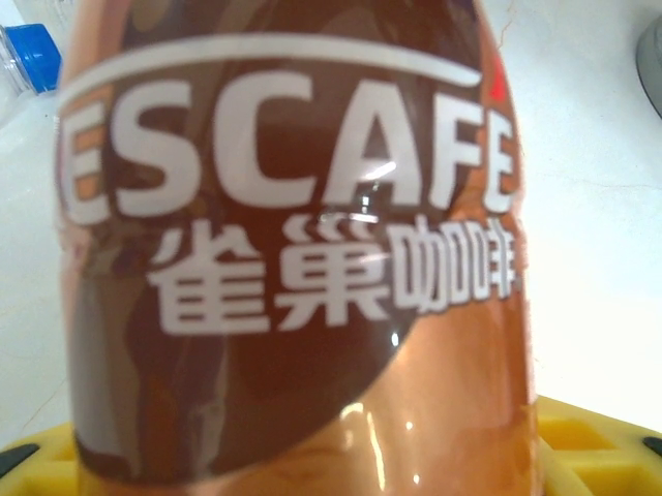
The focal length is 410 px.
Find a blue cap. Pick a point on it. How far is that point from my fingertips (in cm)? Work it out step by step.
Where the fingertips would meet: pixel (338, 398), depth ≈ 9.4 cm
Blue cap: pixel (33, 45), depth ≈ 19.1 cm
Ahead = object depth − fingertip depth = 19.1 − 9.4 = 9.7 cm
Right of the fingertips ≈ -14.3 cm
Down from the fingertips ≈ -13.1 cm
Total distance = √(ahead² + right² + down²) = √(9.7² + (-14.3)² + (-13.1)²) = 21.7 cm
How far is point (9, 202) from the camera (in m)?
0.200
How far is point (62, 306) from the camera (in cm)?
18.5
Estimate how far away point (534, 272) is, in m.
0.250
